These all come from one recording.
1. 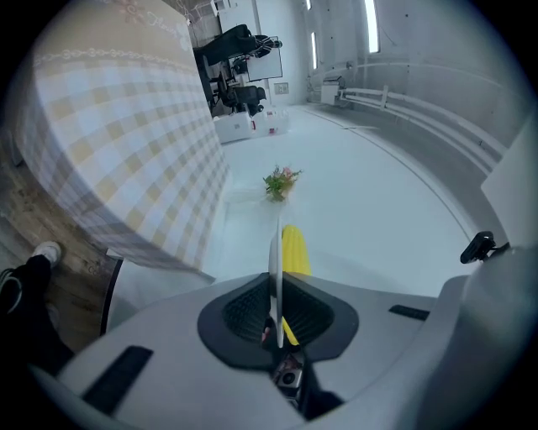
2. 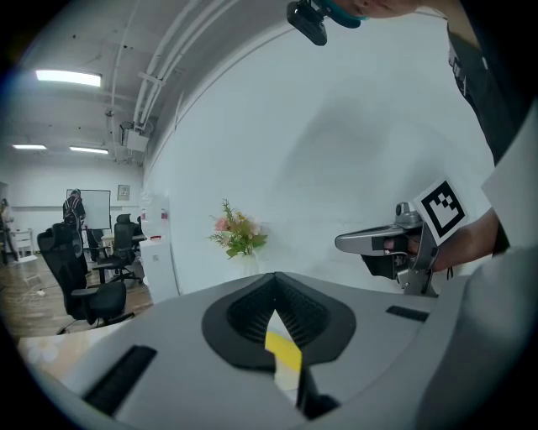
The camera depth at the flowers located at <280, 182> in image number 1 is 20.9 inches.
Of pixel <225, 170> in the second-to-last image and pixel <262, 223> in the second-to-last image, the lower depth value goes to pixel <262, 223> in the second-to-last image.
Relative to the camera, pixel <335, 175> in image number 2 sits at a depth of 12.3 inches.
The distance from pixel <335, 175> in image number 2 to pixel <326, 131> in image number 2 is 5.4 inches.
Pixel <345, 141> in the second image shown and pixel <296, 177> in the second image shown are 6.9 inches apart.
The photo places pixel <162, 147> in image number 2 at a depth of 60.2 inches.
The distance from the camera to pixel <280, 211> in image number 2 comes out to 15.9 inches.
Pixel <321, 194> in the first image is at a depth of 24.6 inches.
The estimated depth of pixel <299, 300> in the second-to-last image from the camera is 3.0 inches.
